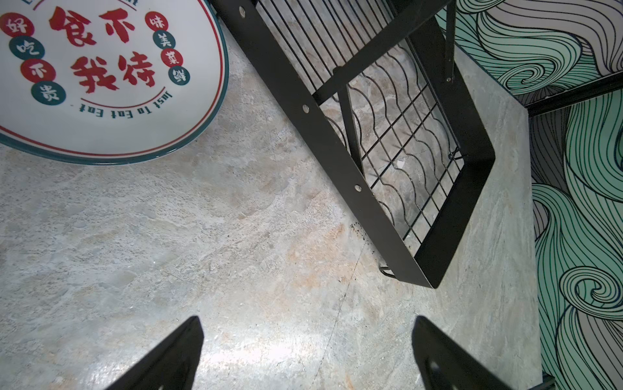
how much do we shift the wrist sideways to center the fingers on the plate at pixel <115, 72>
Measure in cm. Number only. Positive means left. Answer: +16.4
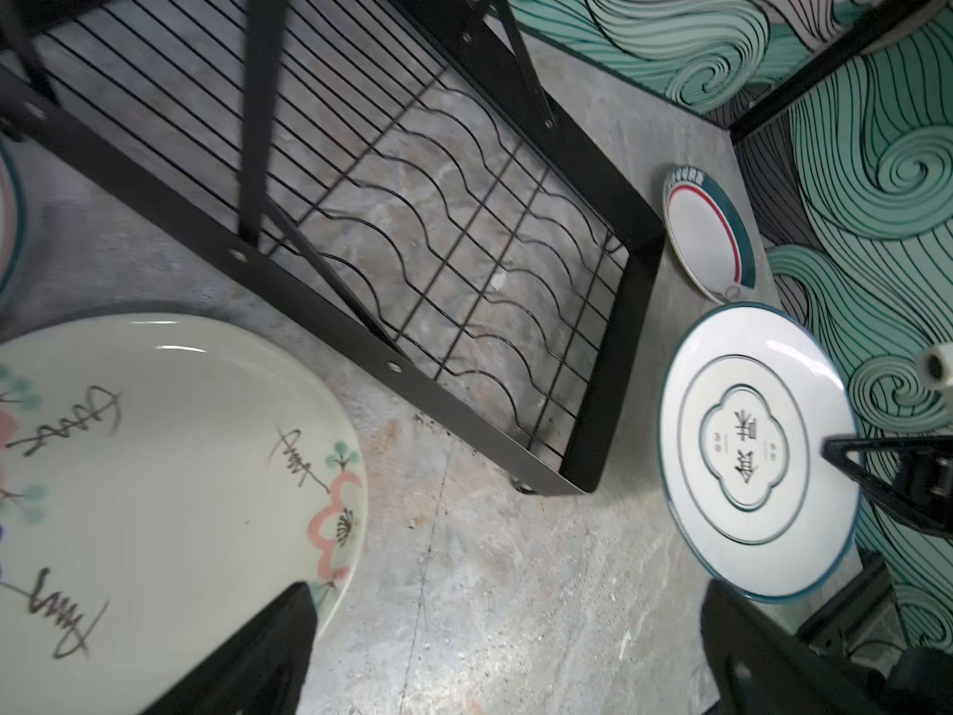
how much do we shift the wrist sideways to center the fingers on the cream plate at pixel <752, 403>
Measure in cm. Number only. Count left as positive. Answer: -19.1
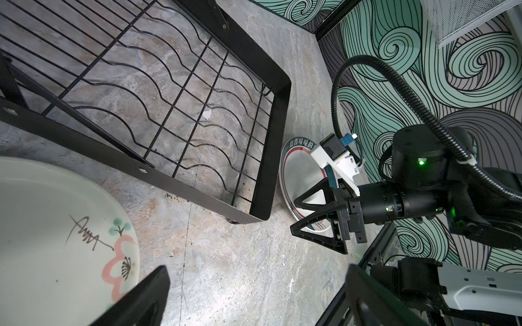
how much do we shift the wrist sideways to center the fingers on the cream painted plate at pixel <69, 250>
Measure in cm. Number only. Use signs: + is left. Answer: +17.6
